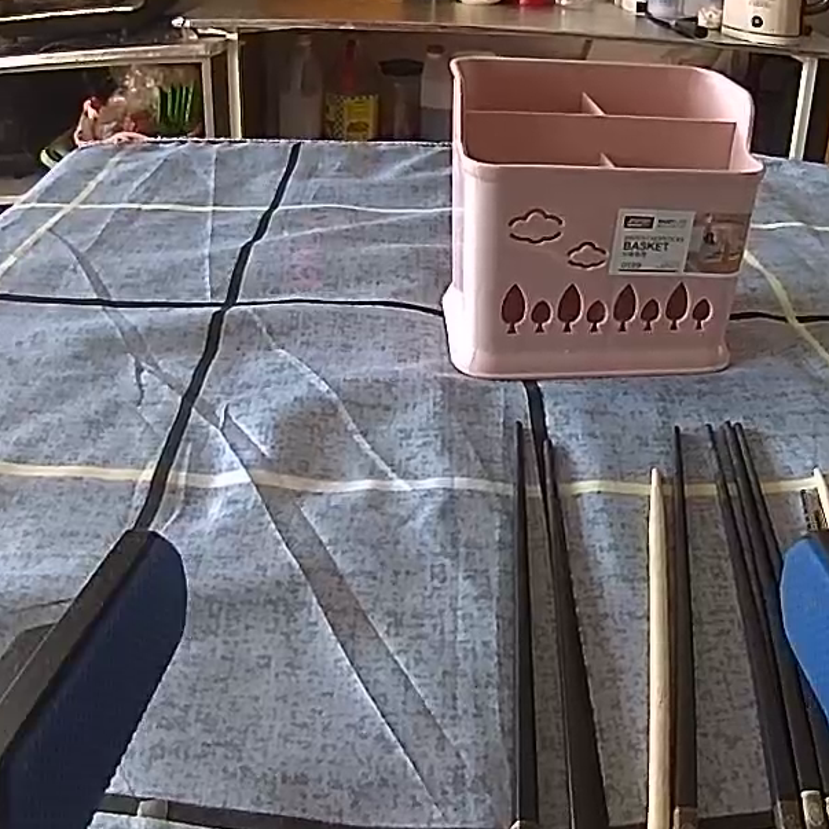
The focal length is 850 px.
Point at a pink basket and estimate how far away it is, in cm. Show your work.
Pixel: (602, 184)
Opposite edges: (454, 216), (749, 226)
Apparent size = sqrt((749 - 454)^2 + (226 - 216)^2) = 295 px
Real size ≈ 14.5 cm
Distance from the camera = focal length * real size / apparent size = 850 * 14.5 / 295 = 41.8 cm
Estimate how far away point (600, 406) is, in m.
0.40
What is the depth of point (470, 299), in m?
0.41
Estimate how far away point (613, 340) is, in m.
0.42
